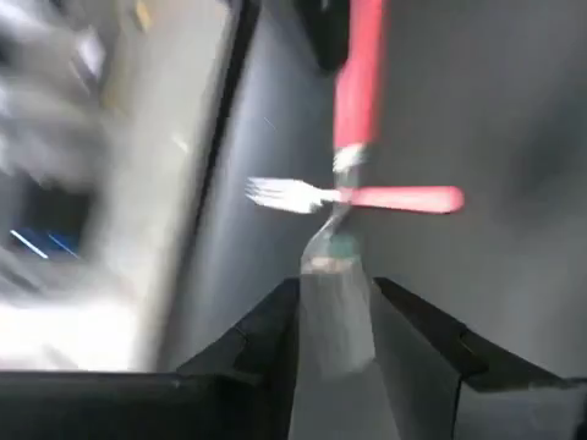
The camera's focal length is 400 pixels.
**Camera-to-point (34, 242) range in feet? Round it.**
8 feet

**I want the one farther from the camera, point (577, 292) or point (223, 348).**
point (577, 292)

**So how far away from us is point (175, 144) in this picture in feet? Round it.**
7 feet

